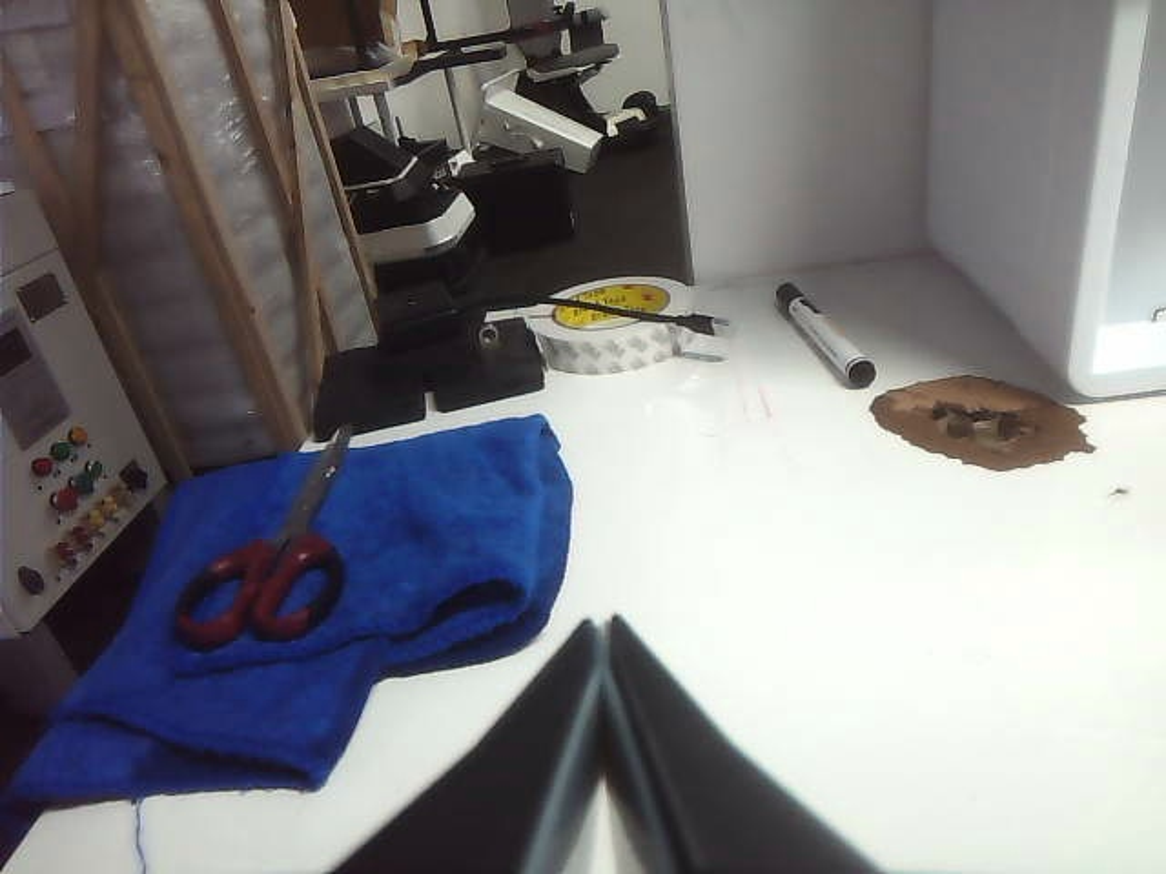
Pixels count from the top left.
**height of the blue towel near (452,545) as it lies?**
It stands 4.0 centimetres high.

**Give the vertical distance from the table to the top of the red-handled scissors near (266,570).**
It reaches 3.2 centimetres.

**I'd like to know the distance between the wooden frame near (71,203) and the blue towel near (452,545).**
approx 171.9 centimetres

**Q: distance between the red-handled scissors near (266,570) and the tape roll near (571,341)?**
Estimated: 25.9 centimetres.

